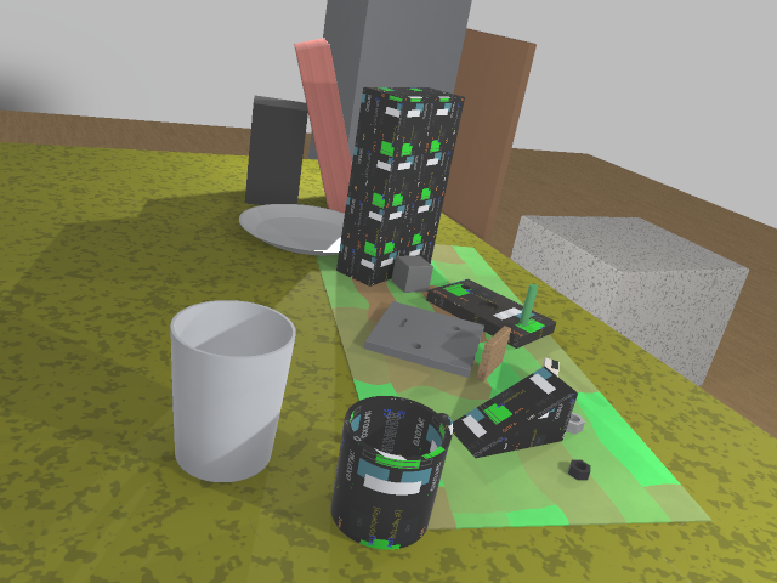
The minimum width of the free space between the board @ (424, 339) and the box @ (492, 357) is 7 mm.
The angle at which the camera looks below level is 23°.
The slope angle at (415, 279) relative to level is 90°.
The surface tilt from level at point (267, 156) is 90°.
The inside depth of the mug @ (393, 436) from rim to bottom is 72 mm.
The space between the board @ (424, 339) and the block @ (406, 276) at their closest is 53 mm.
